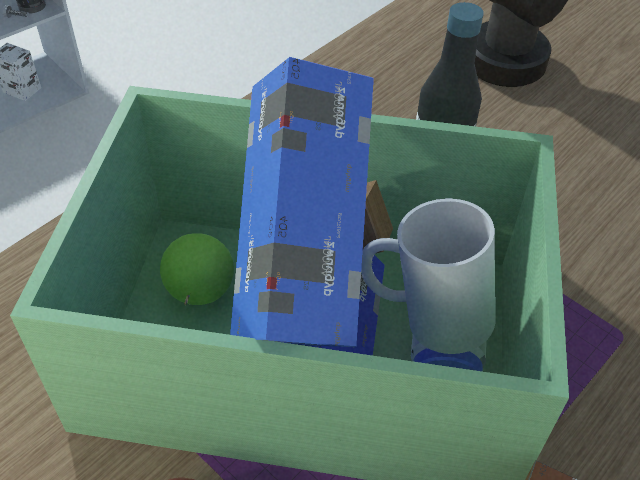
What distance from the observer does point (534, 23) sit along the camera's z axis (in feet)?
3.024

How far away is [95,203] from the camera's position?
632 millimetres

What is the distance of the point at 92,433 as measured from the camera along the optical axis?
25.78 inches

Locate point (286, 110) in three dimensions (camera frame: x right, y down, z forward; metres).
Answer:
(-0.023, -0.089, 0.530)

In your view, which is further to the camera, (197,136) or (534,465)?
(197,136)

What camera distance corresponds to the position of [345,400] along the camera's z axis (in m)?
0.547

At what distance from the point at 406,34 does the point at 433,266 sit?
0.587m

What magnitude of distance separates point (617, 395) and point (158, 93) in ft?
1.630

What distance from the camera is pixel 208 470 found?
64.3cm

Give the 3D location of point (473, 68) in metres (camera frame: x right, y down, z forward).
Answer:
(0.143, -0.160, 0.721)

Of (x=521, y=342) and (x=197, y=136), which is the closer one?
(x=521, y=342)

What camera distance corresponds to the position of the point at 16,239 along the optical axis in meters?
1.756

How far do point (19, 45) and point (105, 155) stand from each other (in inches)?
71.55

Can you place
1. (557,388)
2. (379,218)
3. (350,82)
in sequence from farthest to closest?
(379,218), (350,82), (557,388)

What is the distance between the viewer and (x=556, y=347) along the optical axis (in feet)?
1.722

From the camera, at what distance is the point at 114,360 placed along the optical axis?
0.556m

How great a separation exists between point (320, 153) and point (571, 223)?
1.336 ft

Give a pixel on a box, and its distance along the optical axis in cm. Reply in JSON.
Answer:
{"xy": [303, 206], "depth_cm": 52.8}
